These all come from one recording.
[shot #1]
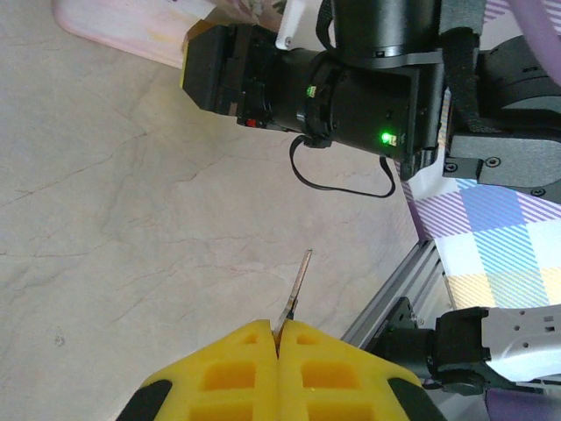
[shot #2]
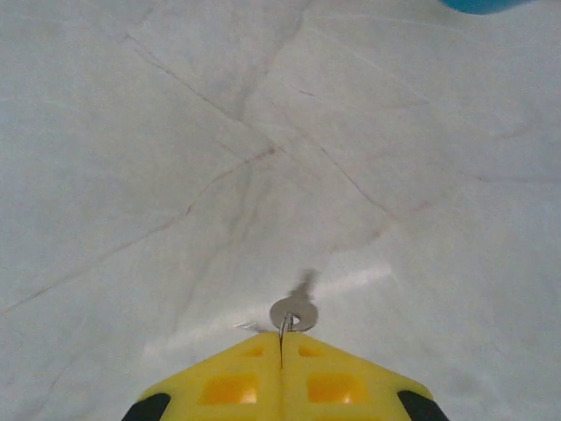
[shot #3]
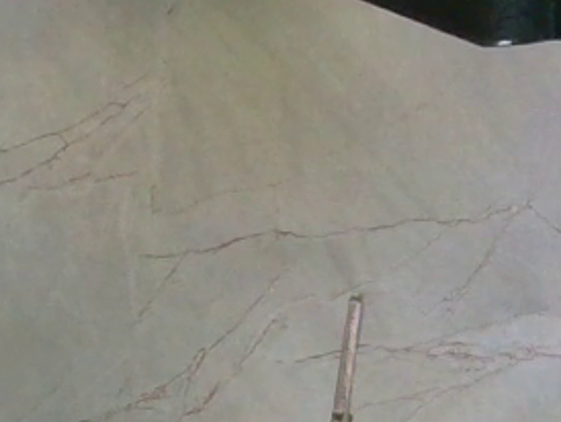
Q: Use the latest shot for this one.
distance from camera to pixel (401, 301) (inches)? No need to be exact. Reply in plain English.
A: The distance between the lens and pixel (401, 301) is 6 inches.
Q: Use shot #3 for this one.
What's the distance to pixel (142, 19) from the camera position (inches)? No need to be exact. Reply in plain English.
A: Pixel (142, 19) has a depth from the camera of 6 inches.
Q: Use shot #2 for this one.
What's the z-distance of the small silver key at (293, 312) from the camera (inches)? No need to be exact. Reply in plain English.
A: The distance from the camera to the small silver key at (293, 312) is 6 inches.
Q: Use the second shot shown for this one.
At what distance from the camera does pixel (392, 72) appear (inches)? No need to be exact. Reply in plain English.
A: Measured from the camera, pixel (392, 72) is 5 inches away.
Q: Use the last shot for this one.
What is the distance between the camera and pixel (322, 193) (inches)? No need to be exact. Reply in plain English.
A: The distance from the camera to pixel (322, 193) is 6 inches.
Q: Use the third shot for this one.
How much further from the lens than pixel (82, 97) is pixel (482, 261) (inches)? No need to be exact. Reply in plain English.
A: The camera's distance to pixel (482, 261) is greater than its distance to pixel (82, 97) by 2 inches.
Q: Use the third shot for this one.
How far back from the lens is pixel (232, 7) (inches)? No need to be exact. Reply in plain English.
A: The camera sees pixel (232, 7) at a depth of 6 inches.
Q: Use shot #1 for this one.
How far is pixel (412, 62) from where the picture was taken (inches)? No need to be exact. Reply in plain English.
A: The camera sees pixel (412, 62) at a depth of 6 inches.
